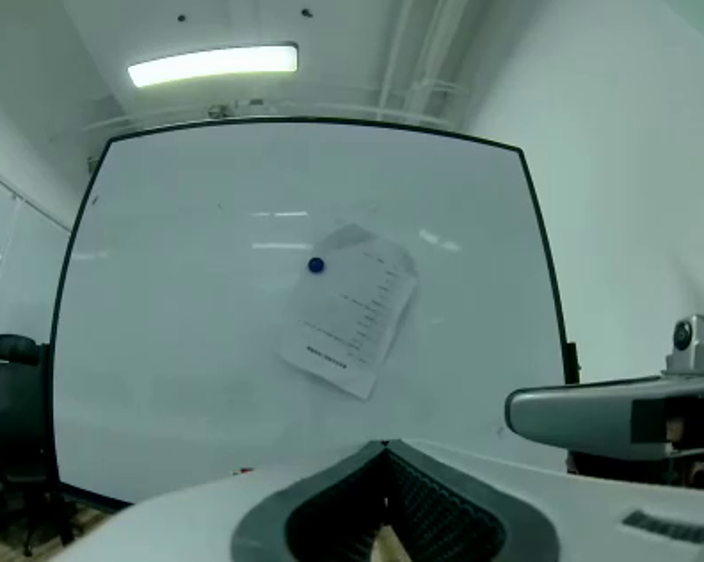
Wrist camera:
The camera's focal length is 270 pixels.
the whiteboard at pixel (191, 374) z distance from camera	44 cm.
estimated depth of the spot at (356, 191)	58 cm.
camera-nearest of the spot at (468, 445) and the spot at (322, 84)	The spot at (468, 445).
